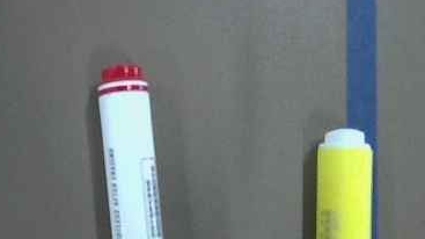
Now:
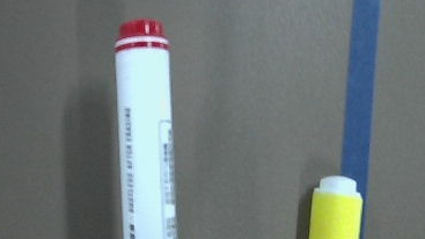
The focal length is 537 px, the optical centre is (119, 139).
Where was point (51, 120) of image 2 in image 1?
[33, 92]
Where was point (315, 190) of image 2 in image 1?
[320, 146]
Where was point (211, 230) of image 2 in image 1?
[212, 197]
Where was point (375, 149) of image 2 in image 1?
[383, 98]
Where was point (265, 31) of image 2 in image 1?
out of view
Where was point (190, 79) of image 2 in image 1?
[178, 38]
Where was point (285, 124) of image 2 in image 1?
[283, 79]
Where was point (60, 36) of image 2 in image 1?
[36, 3]
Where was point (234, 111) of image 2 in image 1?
[227, 69]
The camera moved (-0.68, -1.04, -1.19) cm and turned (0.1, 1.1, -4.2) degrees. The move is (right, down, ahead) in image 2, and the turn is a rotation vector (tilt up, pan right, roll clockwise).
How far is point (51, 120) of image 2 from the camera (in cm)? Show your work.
In image 1: (33, 92)
Lens distortion: small
Without the rotation = (33, 92) rotated by (-0.1, -1.1, 4.2) degrees = (26, 86)
Disparity in y = 86 - 120 = -34 px
Pixels from centre = 86 - 139 = -53 px
Depth = (focal length × move down - pixels from centre × move ahead) / disparity = (537 × (-1.04) - (-53) × (-1.19)) / (-34) = (-558.48 - 63.07) / (-34) = -621.55 / (-34) = 18.3 cm
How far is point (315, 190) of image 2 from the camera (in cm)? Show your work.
In image 1: (320, 146)
Lens distortion: small
Without the rotation = (320, 146) rotated by (-0.1, -1.1, 4.2) degrees = (307, 161)
Disparity in y = 161 - 190 = -29 px
Pixels from centre = 161 - 139 = 22 px
Depth = (focal length × move down - pixels from centre × move ahead) / disparity = (537 × (-1.04) - 22 × (-1.19)) / (-29) = (-558.48 - (-26.18)) / (-29) = -532.3 / (-29) = 18.4 cm
